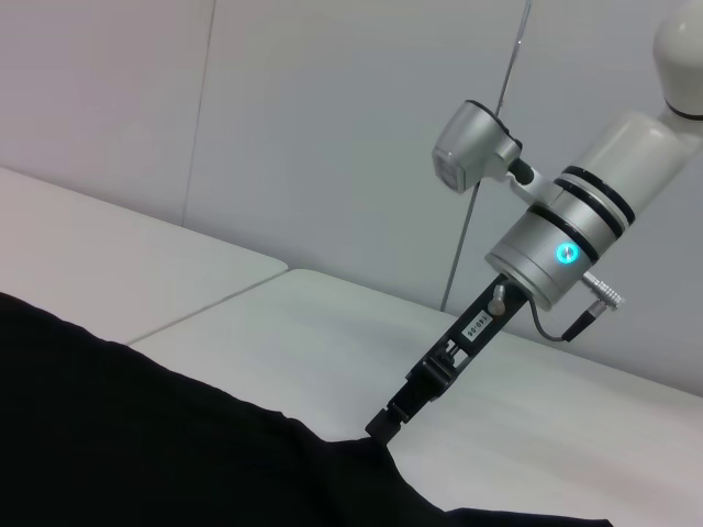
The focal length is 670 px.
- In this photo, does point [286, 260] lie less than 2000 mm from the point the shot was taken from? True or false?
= True
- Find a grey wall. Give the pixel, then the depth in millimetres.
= [330, 109], 850 mm
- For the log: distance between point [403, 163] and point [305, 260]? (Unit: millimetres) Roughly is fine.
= 189
